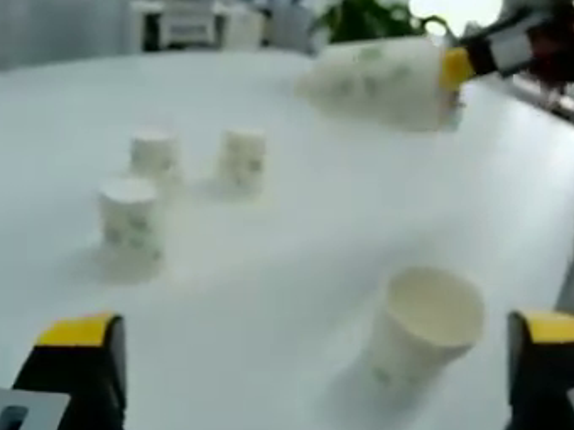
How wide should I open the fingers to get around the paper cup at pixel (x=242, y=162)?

5.3 centimeters.

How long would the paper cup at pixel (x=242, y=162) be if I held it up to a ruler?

7.6 centimeters.

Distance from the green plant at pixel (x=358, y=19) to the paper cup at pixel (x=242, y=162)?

52.1 centimeters.

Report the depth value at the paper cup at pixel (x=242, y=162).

41.2 centimeters.

